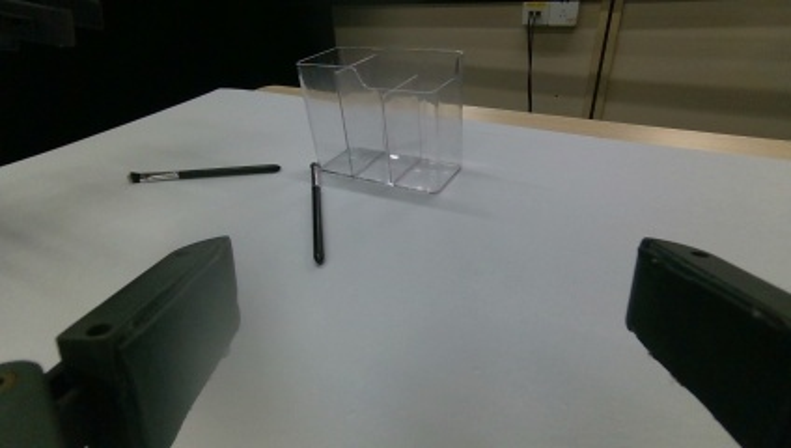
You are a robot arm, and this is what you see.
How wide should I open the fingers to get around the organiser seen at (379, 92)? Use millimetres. The organiser seen at (379, 92): about 130 mm.
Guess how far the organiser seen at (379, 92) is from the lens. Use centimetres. 30.4 cm, roughly.
